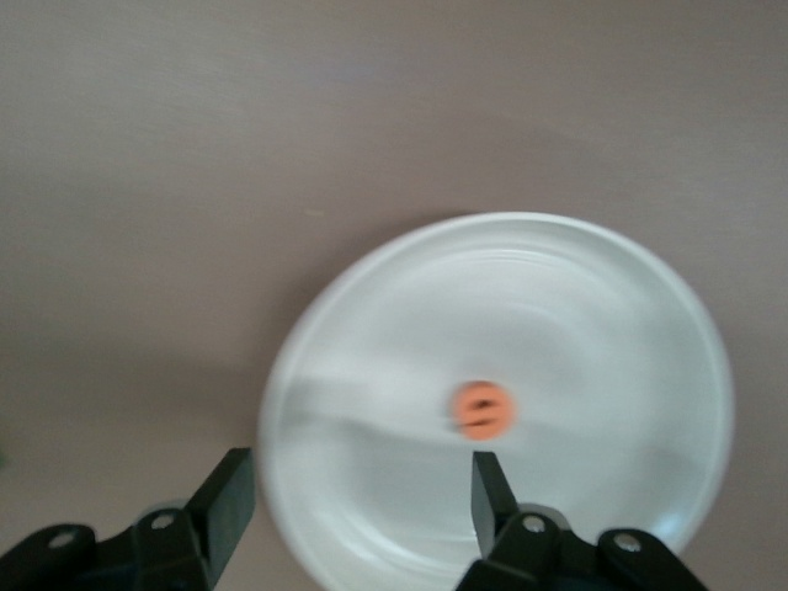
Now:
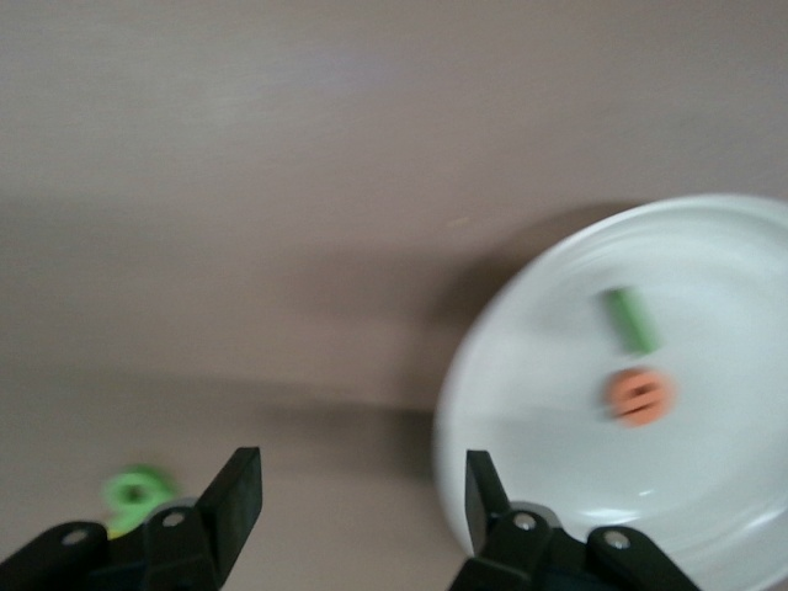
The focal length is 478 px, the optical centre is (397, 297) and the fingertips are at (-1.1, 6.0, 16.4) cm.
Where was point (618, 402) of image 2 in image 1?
[461, 414]
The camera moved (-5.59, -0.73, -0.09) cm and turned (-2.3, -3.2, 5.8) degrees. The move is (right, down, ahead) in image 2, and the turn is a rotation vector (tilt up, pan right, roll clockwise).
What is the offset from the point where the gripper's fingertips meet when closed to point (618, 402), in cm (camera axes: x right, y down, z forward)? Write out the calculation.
Same point in image 1: (461, 414)
Lens distortion: small
With the camera's turn undone = (461, 414) rotated by (2.3, 3.2, -5.8) degrees = (498, 387)
Shift in x = 498 − 618 = -120 px
Pixels from centre = 498 − 397 = 101 px
Depth = (focal length × move right − pixels from centre × move ahead) / shift = (478 × (-5.59) − 101 × (-0.09)) / (-120) = (-2672.02 − (-9.09)) / (-120) = -2662.93 / (-120) = 22.2 cm
Right of the camera = (x − centre x) × depth / focal length = (618 − 397) × 22.2 / 478 = 10.3 cm
Down from the camera = (y − centre y) × depth / focal length = (402 − 297) × 22.2 / 478 = 4.9 cm
From the fingertips = (right, down, depth) − fingertips = (10.3, 4.9, 22.2) − (-1.1, 6.0, 16.4) = (11.4, -1.1, 5.8) cm
Between the fingers? no
